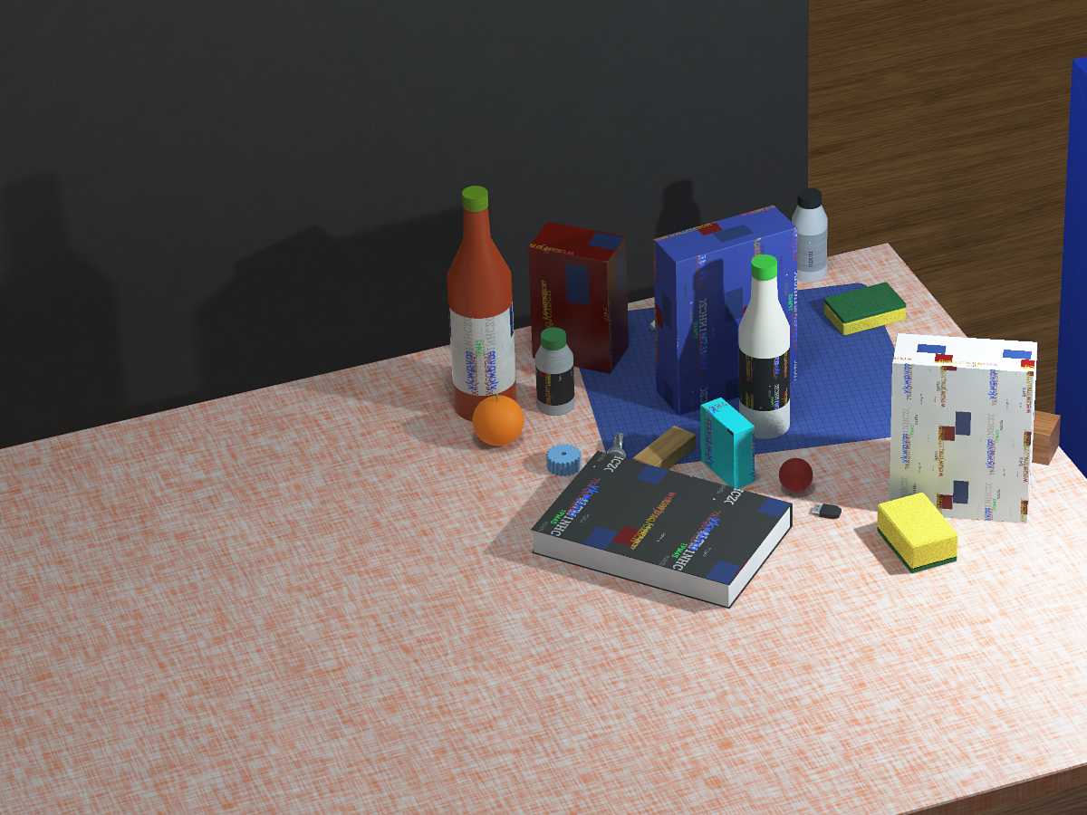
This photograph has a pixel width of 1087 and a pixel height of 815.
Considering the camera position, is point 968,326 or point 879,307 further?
point 968,326

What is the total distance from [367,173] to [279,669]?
2.967 ft

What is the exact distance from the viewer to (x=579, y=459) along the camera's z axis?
4683mm

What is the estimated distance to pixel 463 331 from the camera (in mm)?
4710

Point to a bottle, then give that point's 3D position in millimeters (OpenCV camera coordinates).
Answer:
[764,354], at (259, -62, 4662)

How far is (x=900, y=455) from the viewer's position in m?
4.551

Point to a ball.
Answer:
[795,474]

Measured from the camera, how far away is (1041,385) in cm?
624.6

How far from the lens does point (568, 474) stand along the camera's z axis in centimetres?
468.3

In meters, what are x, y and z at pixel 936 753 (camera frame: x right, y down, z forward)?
(0.418, 0.369, 4.245)

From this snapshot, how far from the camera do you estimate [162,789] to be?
4.239 meters

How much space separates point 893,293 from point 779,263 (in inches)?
10.42

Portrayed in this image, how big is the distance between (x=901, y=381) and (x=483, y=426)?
524mm

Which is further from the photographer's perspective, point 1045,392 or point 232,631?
point 1045,392

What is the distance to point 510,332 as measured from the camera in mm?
4730

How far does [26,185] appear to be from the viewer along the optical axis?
4.915 m

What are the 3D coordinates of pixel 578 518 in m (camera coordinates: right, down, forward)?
(0.040, 0.127, 4.556)

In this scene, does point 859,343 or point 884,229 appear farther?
point 884,229

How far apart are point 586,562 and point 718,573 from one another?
163 mm
